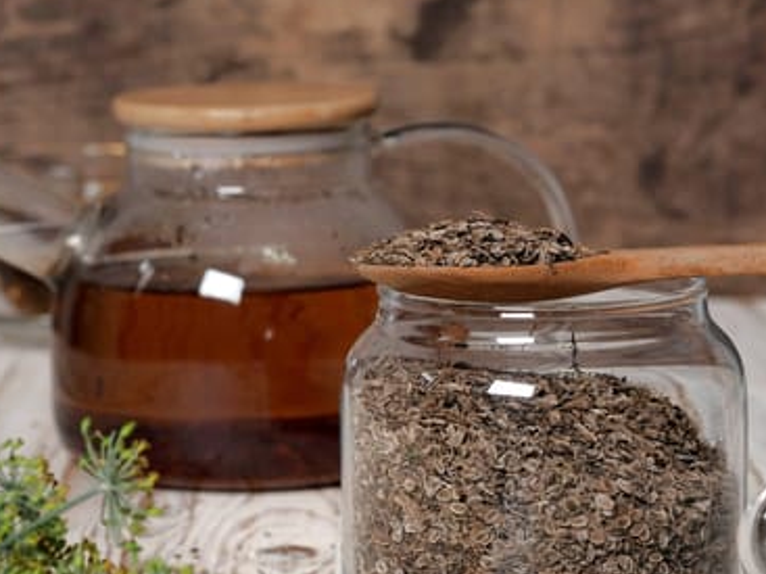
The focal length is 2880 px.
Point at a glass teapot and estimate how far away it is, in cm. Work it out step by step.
Pixel: (216, 272)
Edge pixels: (53, 380), (466, 126)
Span in pixels = sqrt((466 - 53)^2 + (380 - 126)^2) = 485 px
Physical span ≈ 15.8 cm
Distance from the camera = focal length * physical span / span in pixels = 2880 * 15.8 / 485 = 93.8 cm
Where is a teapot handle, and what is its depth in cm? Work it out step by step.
Pixel: (495, 151)
Edge pixels: (383, 132), (570, 207)
Span in pixels = sqrt((570 - 383)^2 + (207 - 132)^2) = 201 px
Physical span ≈ 6.9 cm
Distance from the camera = focal length * physical span / span in pixels = 2880 * 6.9 / 201 = 98.9 cm
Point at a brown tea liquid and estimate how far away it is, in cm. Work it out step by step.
Pixel: (209, 378)
Edge pixels: (55, 362), (339, 391)
Span in pixels = sqrt((339 - 55)^2 + (391 - 362)^2) = 285 px
Physical span ≈ 9.2 cm
Distance from the camera = focal length * physical span / span in pixels = 2880 * 9.2 / 285 = 93.0 cm
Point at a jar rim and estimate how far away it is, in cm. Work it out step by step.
Pixel: (570, 303)
Edge pixels: (383, 303), (704, 295)
Span in pixels = sqrt((704 - 383)^2 + (303 - 295)^2) = 321 px
Physical span ≈ 8.8 cm
Distance from the camera = focal length * physical span / span in pixels = 2880 * 8.8 / 321 = 79.0 cm
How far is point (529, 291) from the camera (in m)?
0.767
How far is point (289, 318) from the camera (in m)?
0.925
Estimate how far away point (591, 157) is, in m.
1.240
